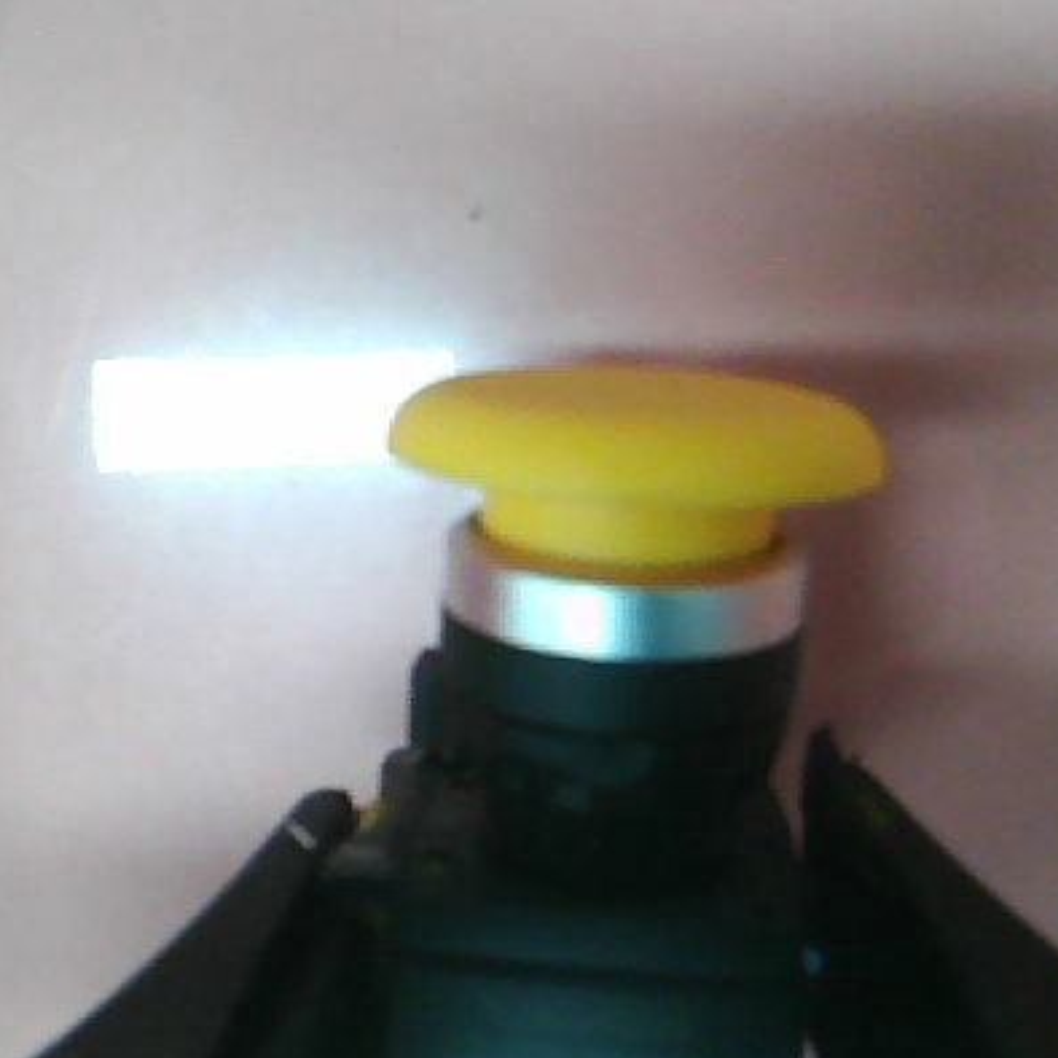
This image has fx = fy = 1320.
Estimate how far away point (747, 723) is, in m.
0.10
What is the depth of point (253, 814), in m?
0.15
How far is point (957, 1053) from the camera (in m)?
0.08
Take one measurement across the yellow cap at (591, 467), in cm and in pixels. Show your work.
Physical span ≈ 3.7 cm
Endpoints: (422, 467), (882, 467)
Apparent span = 882 - 422 = 460 px
